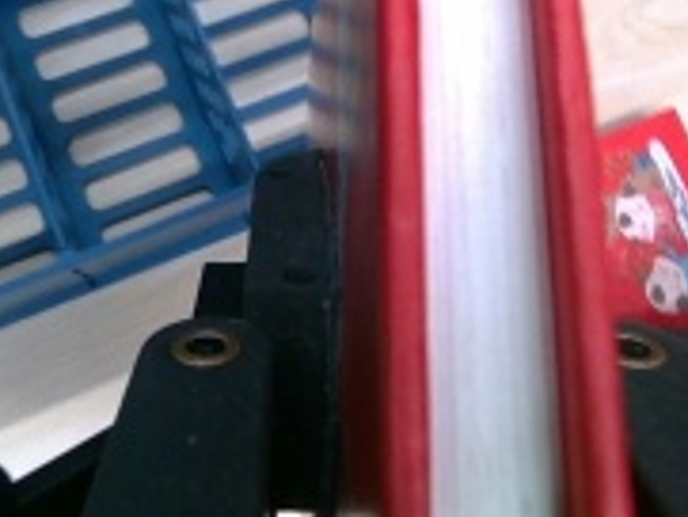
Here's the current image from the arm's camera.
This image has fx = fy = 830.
Prompt: Point (435, 58) or point (112, 210): which one is nearer the camera?
Response: point (435, 58)

Prompt: How far away does point (682, 100) sit from the point where this was shot? Roughly is fine.
Response: 19 inches

Prompt: How do point (663, 188) and point (404, 112) compare, which is closer to the camera?
Response: point (404, 112)

